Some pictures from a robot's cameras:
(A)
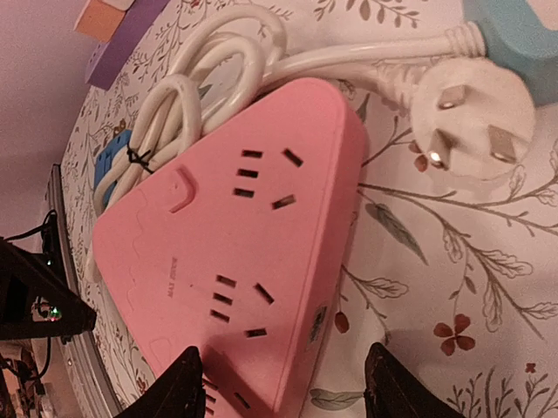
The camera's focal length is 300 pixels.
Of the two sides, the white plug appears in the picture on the right.
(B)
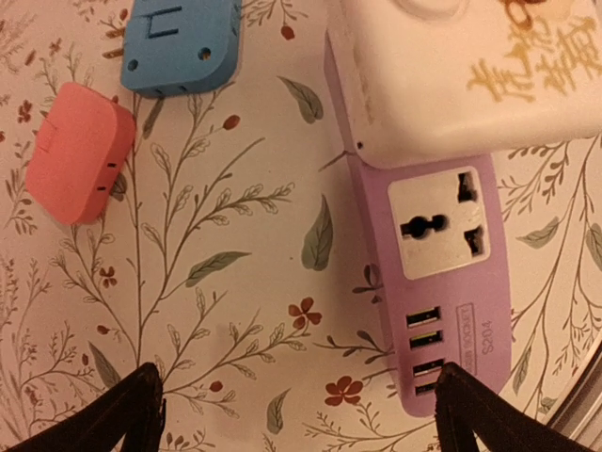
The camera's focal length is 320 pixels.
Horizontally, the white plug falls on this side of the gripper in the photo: right
